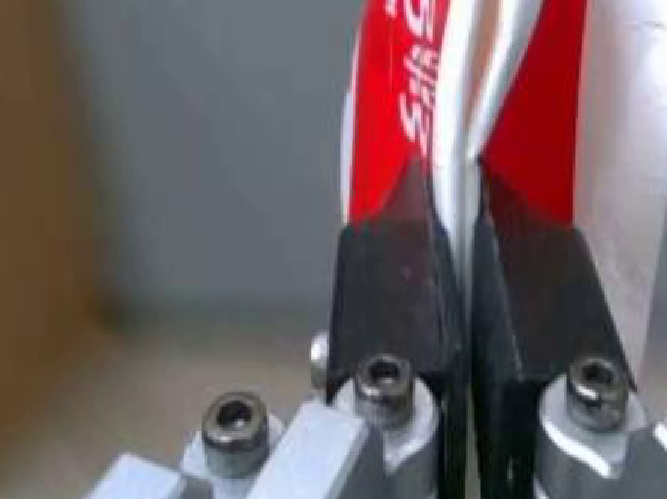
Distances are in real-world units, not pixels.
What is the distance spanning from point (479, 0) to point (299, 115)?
0.676 m

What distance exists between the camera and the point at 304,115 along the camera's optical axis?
787mm

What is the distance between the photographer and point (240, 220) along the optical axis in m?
0.854

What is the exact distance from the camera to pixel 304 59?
76.9cm

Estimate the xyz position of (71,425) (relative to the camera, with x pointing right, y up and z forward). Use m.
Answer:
(-0.268, -0.135, 0.781)

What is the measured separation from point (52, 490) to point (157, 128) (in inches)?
12.32

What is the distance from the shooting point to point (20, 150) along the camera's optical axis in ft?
2.292

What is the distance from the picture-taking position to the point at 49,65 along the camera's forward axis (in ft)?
2.391

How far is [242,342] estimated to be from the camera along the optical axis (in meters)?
0.894

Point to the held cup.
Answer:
[512, 6]

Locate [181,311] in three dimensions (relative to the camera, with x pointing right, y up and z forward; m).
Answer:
(-0.185, -0.056, 0.922)

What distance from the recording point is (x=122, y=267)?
918 millimetres

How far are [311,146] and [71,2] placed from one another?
0.909 ft

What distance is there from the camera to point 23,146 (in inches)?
27.61

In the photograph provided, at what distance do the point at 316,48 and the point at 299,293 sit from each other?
0.217 metres
